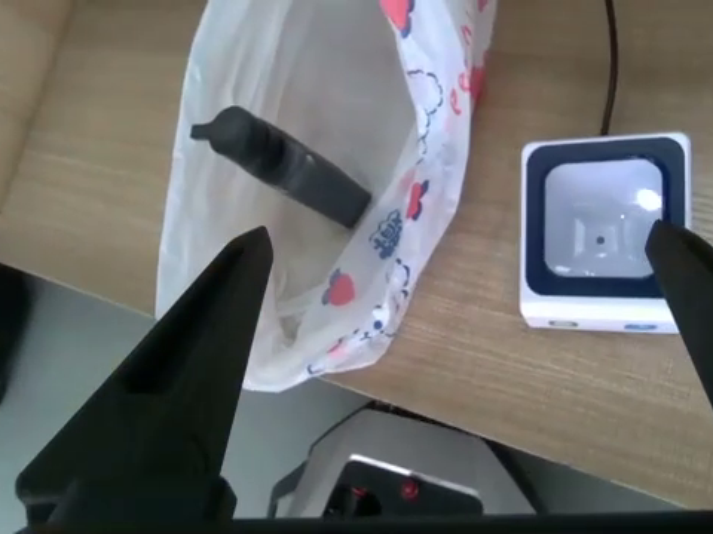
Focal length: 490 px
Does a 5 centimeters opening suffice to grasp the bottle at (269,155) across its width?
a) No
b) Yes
b)
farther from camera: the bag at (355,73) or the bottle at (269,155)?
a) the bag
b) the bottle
a)
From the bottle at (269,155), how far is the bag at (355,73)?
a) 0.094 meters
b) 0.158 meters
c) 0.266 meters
b)
